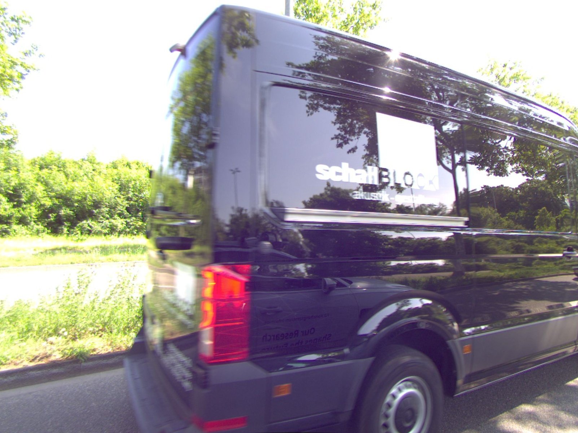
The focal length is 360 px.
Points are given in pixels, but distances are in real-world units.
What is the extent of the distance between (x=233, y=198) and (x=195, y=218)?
269 mm

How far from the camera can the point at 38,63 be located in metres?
1.27

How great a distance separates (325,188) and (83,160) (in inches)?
41.6

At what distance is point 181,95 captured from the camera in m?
1.50

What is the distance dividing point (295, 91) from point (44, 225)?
1143 millimetres

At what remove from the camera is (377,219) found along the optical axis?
200cm

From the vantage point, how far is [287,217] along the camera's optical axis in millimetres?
1572

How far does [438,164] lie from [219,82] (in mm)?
3511

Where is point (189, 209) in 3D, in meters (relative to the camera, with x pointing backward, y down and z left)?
(-1.33, -0.02, 0.37)

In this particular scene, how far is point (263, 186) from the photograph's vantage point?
1.41 meters

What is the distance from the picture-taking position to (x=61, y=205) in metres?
1.24

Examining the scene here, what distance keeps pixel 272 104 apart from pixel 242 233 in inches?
22.0

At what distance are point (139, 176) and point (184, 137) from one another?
25cm

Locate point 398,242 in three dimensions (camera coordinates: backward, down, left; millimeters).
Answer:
(-2133, 150, -662)

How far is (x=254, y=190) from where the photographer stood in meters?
1.68

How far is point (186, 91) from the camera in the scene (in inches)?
60.3

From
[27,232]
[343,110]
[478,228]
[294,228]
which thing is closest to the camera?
[27,232]

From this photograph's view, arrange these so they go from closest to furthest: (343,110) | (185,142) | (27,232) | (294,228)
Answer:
(27,232)
(185,142)
(294,228)
(343,110)

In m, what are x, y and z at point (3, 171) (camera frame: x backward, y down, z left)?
(-1.20, -0.14, 0.95)

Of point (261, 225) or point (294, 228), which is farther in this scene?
point (294, 228)

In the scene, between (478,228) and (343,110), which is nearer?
(343,110)

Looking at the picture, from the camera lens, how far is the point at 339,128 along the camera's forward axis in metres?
1.86

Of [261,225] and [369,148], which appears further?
[369,148]
